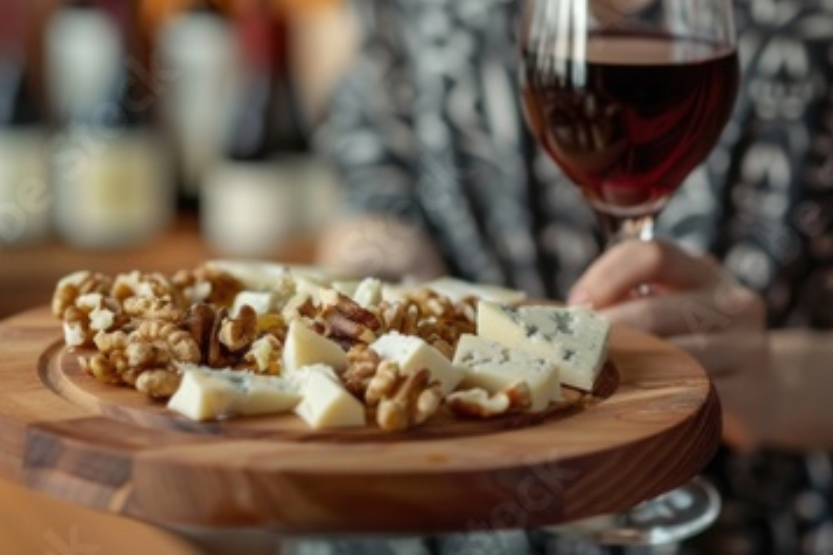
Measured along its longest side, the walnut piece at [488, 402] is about 2.9 cm.
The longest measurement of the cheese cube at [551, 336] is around 5.2 cm.
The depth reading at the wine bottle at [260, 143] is 254.8 cm.
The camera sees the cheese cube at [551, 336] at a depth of 102.8 cm.
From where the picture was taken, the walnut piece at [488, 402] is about 97.3 cm away.
